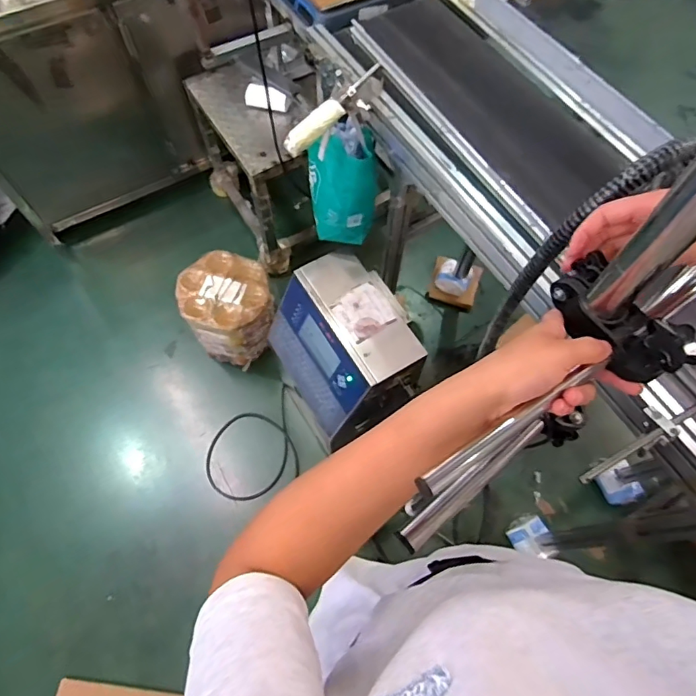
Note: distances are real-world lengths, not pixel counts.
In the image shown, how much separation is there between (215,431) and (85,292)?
82.9 centimetres

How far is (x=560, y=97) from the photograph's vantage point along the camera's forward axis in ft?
3.373

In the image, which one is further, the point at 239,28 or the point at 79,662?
the point at 239,28

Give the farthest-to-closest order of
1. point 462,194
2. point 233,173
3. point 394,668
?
1. point 233,173
2. point 462,194
3. point 394,668

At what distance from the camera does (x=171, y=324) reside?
1.819m

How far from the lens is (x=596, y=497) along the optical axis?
146.6 centimetres

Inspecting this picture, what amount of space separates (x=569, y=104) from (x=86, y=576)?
1.774 m

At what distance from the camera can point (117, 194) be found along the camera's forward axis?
194.3cm

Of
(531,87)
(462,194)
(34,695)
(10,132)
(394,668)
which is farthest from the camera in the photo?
(10,132)

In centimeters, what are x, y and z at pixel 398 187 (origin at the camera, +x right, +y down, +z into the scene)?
(11.5, -36.9, 110.5)

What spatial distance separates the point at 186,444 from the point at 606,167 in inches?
55.70

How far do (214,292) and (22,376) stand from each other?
2.759ft

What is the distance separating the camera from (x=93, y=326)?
1841 millimetres

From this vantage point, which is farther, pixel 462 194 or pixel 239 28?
pixel 239 28

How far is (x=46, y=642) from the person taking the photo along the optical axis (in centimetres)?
135.5

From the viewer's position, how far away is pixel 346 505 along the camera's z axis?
354 mm

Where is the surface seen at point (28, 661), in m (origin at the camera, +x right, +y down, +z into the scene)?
(-0.878, 0.861, 1.321)

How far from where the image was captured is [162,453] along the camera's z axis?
1593 millimetres

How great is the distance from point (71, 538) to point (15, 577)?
168 millimetres

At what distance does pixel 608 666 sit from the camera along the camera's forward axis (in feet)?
0.823

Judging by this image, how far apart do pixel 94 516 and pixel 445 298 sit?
1.417 metres

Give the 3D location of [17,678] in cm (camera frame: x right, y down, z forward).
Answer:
(-89.0, 89.0, 129.6)

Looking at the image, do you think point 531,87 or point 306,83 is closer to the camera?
point 531,87
